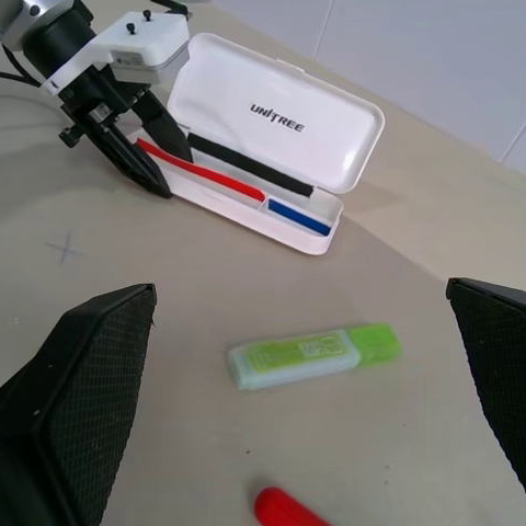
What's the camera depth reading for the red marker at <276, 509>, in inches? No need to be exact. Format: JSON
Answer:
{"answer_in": 8}
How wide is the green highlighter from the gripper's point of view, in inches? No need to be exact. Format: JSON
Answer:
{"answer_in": 1}
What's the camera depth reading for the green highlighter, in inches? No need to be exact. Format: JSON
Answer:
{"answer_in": 10}
